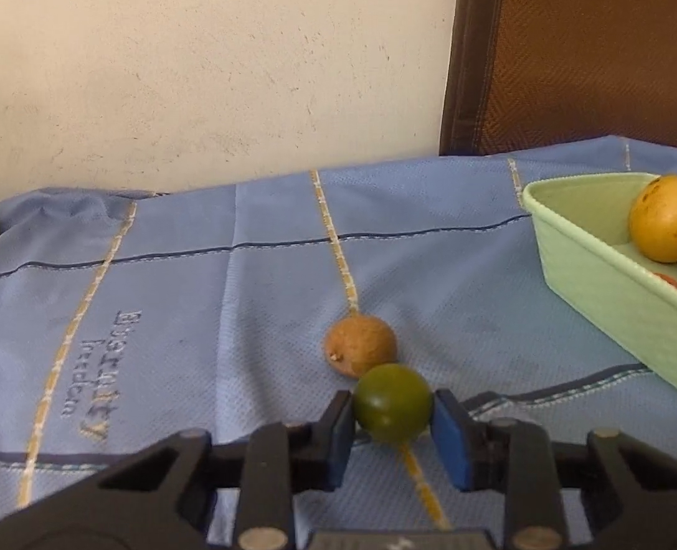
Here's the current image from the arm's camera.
What's the depth to pixel <62, 473>? Give it in metres.

0.145m

Estimate depth: pixel <185, 38>. Give it in metres.

0.306m

Length of the straight line joining the counter at <170, 302> and the basket at <638, 302>? Give it in metres.

0.235m

I need to know which is nearer the camera, the counter at <170, 302> or the basket at <638, 302>.

the basket

Compare pixel <609, 354> with the green fruit at <391, 403>: which one is closer to the camera?

the green fruit at <391, 403>

